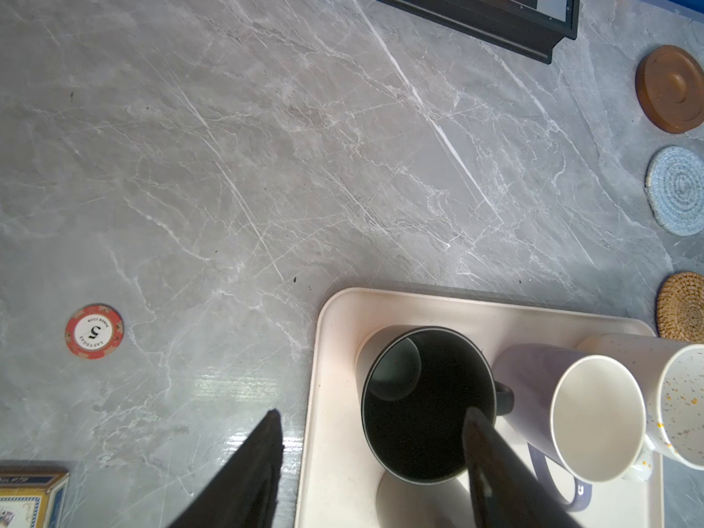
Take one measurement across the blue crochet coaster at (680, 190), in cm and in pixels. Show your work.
True size ≈ 10.9 cm
Opposite edges: (664, 147), (695, 233)
Apparent size = √((695 - 664)² + (233 - 147)²) = 91 px
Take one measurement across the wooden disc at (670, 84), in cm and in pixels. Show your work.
True size ≈ 10.8 cm
Opposite edges: (653, 50), (692, 129)
Apparent size = √((692 - 653)² + (129 - 50)²) = 88 px
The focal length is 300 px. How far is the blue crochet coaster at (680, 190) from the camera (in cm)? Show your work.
Depth = focal length · true size / apparent size = 300 · 10.9 / 91 = 35.9 cm
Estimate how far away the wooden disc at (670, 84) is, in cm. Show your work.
Depth = focal length · true size / apparent size = 300 · 10.8 / 88 = 36.8 cm
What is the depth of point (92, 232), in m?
0.250
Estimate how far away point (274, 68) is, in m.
0.295
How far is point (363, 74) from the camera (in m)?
0.313
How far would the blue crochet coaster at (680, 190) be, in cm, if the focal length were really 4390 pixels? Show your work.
Depth = focal length · true size / apparent size = 4390 · 10.9 / 91 = 525.8 cm
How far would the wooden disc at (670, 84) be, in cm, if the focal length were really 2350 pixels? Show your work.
Depth = focal length · true size / apparent size = 2350 · 10.8 / 88 = 288.4 cm
